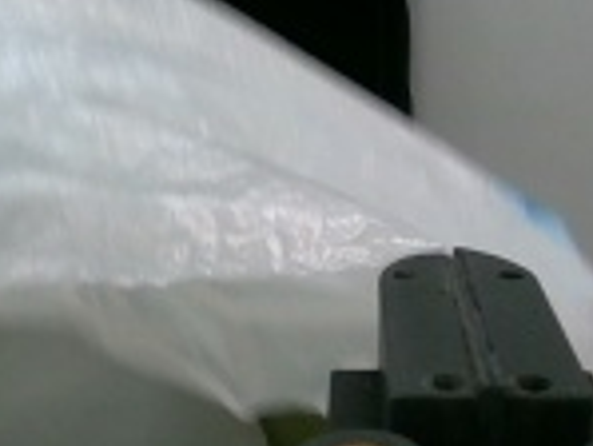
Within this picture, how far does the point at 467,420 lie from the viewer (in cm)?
7.9

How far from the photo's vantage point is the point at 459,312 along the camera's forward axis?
101 millimetres

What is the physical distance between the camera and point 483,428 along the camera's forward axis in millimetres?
79

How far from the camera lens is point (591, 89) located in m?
1.835

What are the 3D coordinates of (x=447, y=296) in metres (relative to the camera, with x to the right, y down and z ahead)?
(0.019, 0.009, 0.108)

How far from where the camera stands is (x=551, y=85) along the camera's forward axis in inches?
73.88

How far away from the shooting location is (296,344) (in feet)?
0.443

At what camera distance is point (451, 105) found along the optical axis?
2.019 metres

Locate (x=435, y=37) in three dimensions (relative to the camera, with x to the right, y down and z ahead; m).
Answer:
(0.324, -0.423, 1.990)

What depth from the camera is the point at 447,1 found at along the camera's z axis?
1947 mm

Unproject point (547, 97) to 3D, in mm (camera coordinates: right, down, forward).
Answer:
(557, -277, 1888)

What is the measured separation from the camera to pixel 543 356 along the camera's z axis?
84mm
